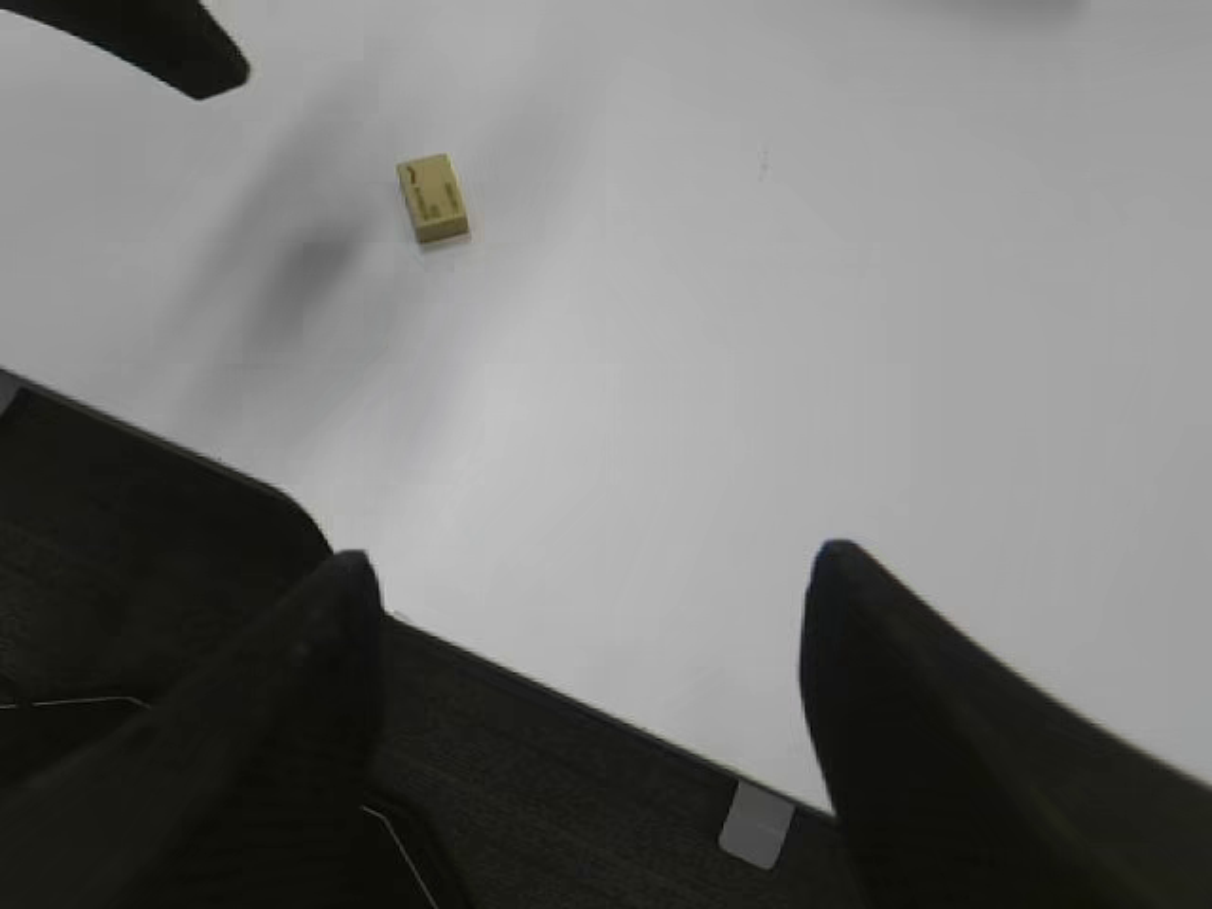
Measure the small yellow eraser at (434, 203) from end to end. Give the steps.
Physical span ~ 3.3 cm
Opposite edges: (422, 159), (444, 238)
Span in the image = sqrt((444 - 422)**2 + (238 - 159)**2) = 82 px
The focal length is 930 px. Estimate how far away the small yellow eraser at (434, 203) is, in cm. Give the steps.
Distance from the camera = focal length * physical span / span in the image = 930 * 3.3 / 82 = 37.4 cm
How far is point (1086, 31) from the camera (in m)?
0.430
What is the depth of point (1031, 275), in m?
0.377
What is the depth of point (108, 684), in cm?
92.4
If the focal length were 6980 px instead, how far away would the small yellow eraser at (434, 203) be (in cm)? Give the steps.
Distance from the camera = focal length * physical span / span in the image = 6980 * 3.3 / 82 = 280.9 cm
